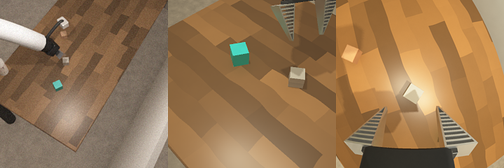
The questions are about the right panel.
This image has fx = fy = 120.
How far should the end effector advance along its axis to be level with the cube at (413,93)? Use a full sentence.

Only counting the approach direction, the cube at (413,93) is forward of the fingertip plane by 0.080 m.

